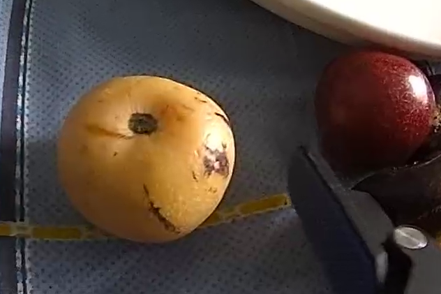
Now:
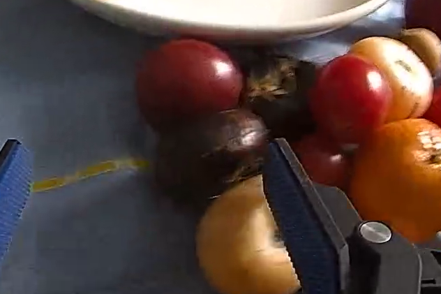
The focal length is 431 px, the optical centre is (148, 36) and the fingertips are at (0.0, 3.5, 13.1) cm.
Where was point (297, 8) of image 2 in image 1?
out of view
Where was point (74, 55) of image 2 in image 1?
[204, 38]
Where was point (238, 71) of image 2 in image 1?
[431, 97]
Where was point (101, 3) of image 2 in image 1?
out of view
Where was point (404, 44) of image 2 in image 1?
out of view
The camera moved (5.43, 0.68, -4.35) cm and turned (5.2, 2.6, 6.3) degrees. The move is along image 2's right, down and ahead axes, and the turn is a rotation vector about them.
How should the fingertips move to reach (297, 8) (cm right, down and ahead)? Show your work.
Match in image 1: out of view, so can't triangulate
Depth by eye ≈ 21.9 cm
Right of the camera ≈ 7.9 cm
Down from the camera ≈ -1.5 cm
From the fingertips = (right, down, depth) - fingertips = (7.9, -1.5, 21.9) - (0.0, 3.5, 13.1) = (7.9, -5.0, 8.8) cm
Between the fingers? no
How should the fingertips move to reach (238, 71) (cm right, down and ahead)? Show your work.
Match in image 1: (431, 97)
Lens distortion: too large to triangulate
Depth by eye ≈ 16.4 cm
Right of the camera = (x - centre x) · depth / focal length = (238 - 148) · 16.4 / 431 = 3.4 cm
Down from the camera = (y - centre y) · depth / focal length = (71 - 36) · 16.4 / 431 = 1.3 cm
From the fingertips = (right, down, depth) - fingertips = (3.4, 1.3, 16.4) - (0.0, 3.5, 13.1) = (3.4, -2.2, 3.3) cm
Between the fingers? no
